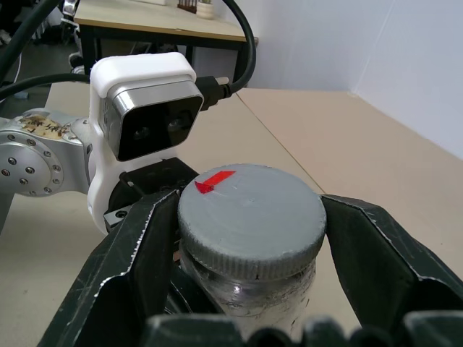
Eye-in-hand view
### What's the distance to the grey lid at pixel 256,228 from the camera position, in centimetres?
8.7 centimetres

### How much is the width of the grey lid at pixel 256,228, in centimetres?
4.6 centimetres

